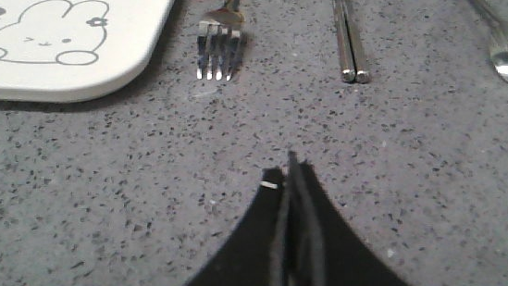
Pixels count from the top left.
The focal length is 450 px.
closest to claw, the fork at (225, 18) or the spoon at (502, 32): the fork
